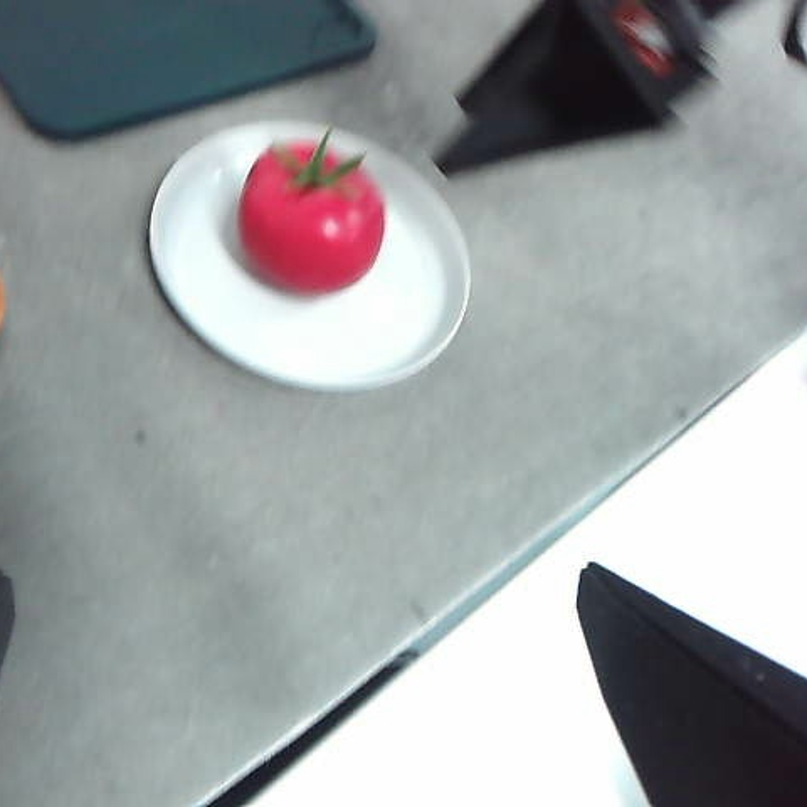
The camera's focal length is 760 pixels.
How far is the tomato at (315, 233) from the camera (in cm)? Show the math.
Physical size: about 8.1 cm
Edges: (291, 143), (330, 289)
Size in the image = sqrt((330 - 291)^2 + (289 - 143)^2) = 151 px
Distance = focal length * physical size / size in the image = 760 * 8.1 / 151 = 40.8 cm
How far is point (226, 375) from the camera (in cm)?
40.1
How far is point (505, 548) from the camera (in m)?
0.39
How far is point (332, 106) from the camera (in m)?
0.52
